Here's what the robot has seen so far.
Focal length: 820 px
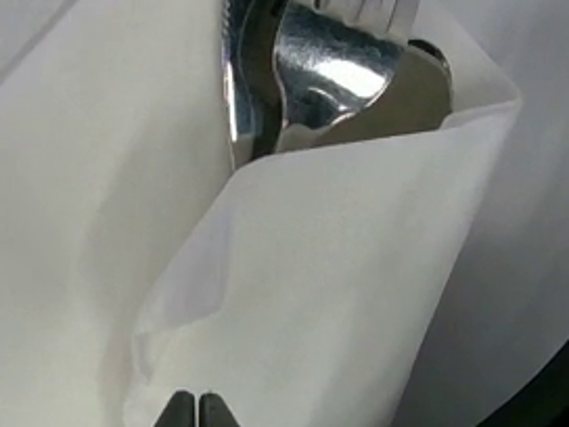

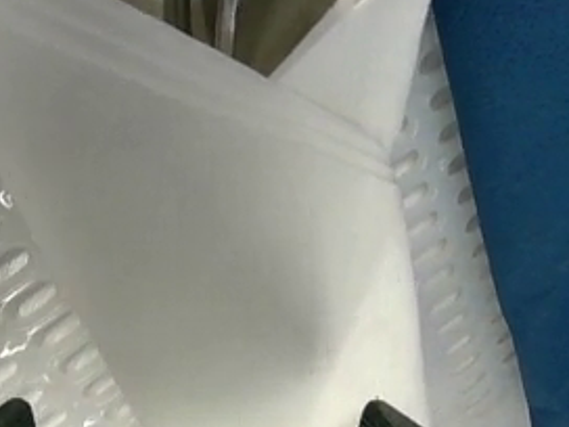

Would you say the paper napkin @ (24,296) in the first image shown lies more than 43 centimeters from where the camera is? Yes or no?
No
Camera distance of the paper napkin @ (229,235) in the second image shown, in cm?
12.6
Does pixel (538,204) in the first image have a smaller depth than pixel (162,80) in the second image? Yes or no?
No
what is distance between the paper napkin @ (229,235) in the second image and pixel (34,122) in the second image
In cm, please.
3.4
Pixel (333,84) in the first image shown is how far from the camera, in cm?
18.2
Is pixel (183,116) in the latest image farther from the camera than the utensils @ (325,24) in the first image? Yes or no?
No
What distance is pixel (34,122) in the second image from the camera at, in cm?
11.0
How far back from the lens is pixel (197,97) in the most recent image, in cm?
11.3
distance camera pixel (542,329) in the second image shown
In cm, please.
21.3
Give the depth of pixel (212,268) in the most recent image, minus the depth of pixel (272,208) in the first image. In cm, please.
-7.0
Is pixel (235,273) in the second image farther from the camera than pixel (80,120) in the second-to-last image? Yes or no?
No
